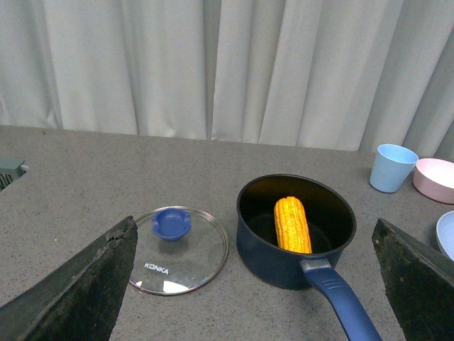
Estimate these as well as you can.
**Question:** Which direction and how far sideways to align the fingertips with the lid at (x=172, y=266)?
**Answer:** 3.5 in to the left

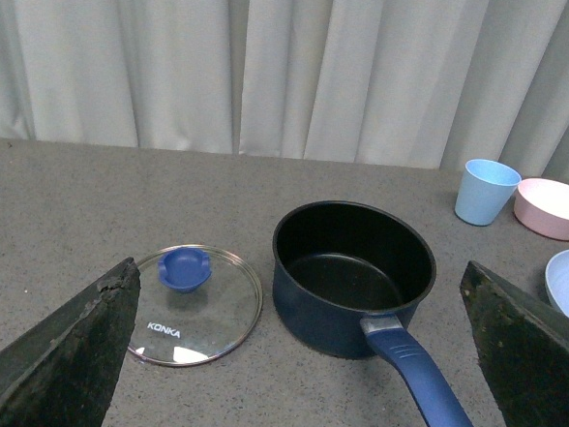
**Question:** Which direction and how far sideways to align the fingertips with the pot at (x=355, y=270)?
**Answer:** 4.3 in to the right

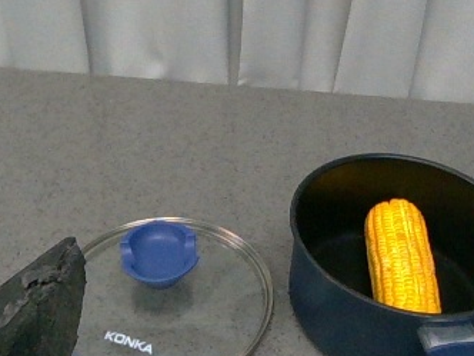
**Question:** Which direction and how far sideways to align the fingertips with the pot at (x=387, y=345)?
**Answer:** 2.6 in to the right

